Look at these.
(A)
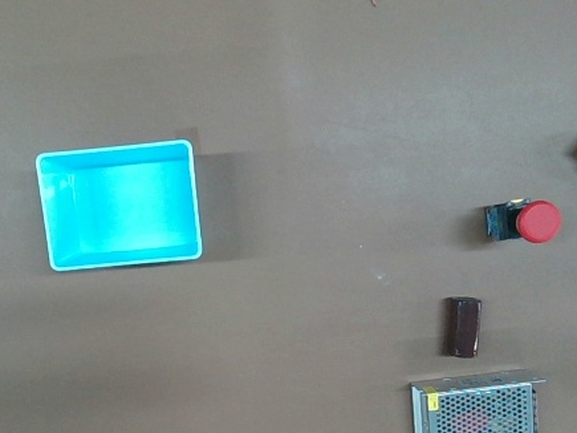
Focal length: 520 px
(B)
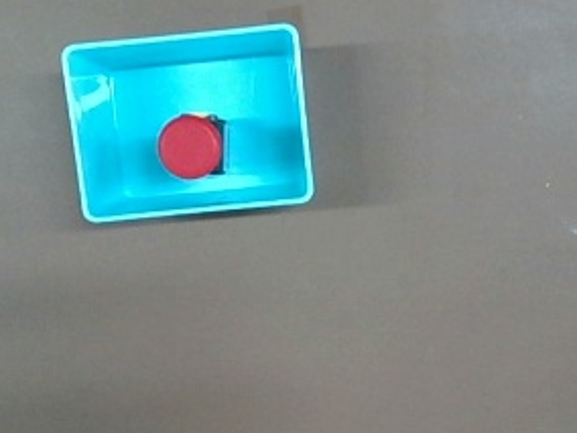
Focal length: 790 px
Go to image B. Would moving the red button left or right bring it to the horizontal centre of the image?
right
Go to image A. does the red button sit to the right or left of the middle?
right
